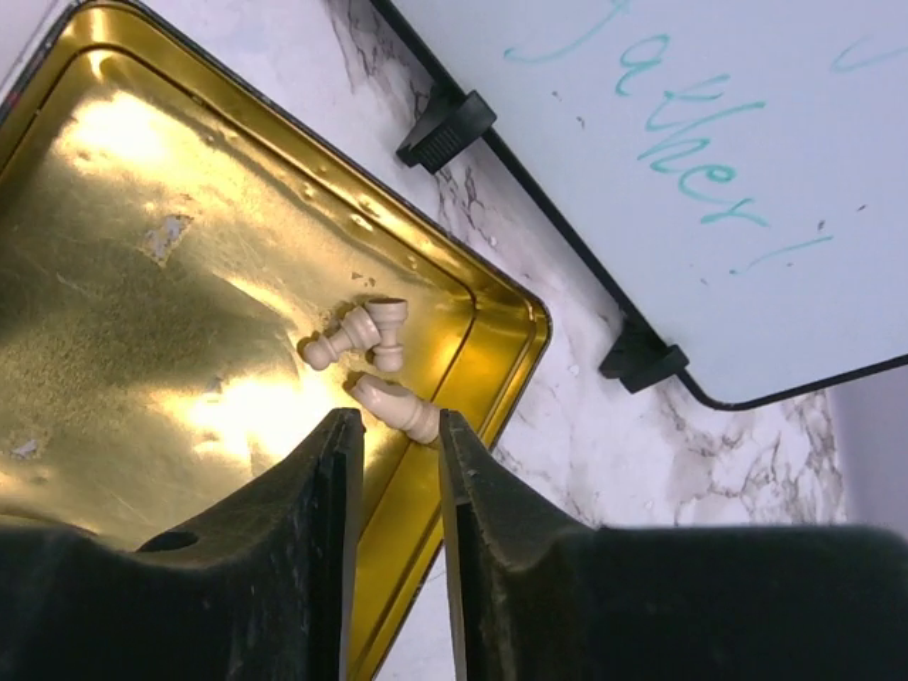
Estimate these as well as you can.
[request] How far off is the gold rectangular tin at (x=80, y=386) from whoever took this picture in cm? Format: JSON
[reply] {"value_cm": 19.9}
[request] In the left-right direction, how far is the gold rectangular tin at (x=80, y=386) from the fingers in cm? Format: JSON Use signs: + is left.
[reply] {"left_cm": 10.5}
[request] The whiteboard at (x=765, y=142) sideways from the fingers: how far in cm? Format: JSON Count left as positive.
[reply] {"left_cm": -12.5}
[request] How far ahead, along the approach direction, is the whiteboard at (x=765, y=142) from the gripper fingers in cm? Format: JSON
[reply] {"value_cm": 10.9}
